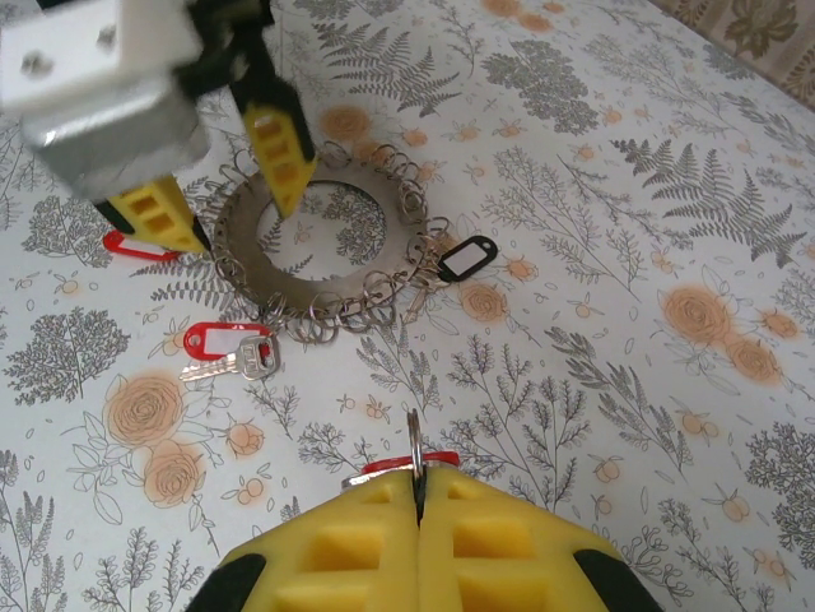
### Placing cropped thumbnails of the small black tag @ (476, 251) and the red tag @ (208, 341) side by side in their original left-to-right order, which would be at the right end, the red tag @ (208, 341) or the small black tag @ (476, 251)?
the small black tag

### If a tape measure were stretched from the red tag @ (208, 341) to the small black tag @ (476, 251), which way would it unroll in the image, right or left?
right

